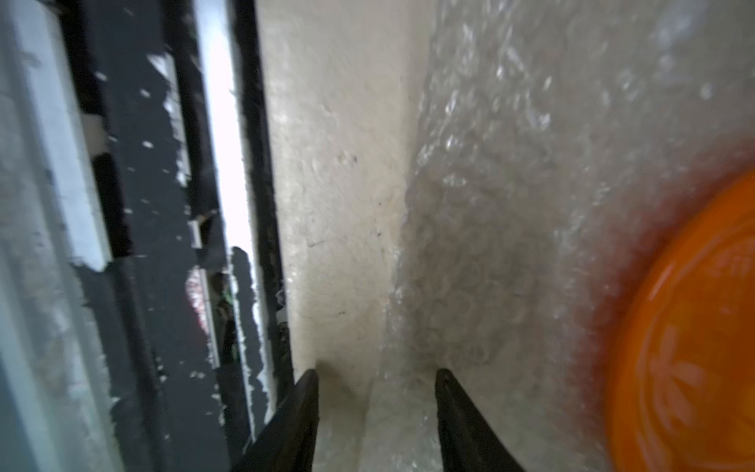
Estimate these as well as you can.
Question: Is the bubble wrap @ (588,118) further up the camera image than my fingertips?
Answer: yep

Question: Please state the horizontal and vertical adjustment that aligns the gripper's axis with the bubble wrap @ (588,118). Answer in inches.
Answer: 2.7 inches to the right, 3.2 inches up

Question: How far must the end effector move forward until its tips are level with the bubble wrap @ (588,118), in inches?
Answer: ~1.1 inches

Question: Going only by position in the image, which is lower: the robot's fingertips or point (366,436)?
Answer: point (366,436)

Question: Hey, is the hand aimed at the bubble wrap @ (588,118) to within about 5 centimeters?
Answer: nope

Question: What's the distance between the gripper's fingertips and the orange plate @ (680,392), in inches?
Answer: ~4.5 inches

